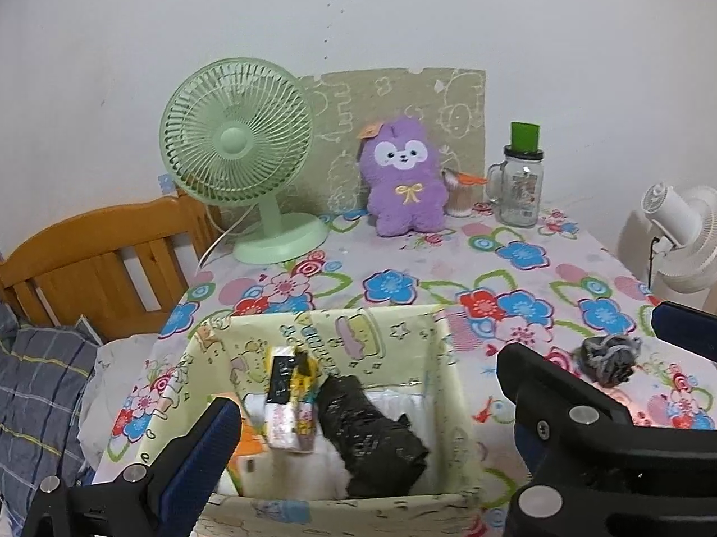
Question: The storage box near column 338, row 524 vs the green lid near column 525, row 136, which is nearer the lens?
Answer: The storage box.

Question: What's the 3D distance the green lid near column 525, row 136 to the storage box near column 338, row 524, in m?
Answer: 0.584 meters.

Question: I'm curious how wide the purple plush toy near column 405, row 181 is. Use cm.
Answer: 13.1 centimeters.

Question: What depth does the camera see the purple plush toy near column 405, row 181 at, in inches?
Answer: 21.3 inches.

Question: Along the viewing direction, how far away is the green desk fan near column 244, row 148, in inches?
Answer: 15.2 inches.

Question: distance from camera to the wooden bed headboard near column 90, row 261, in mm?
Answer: 638 millimeters.

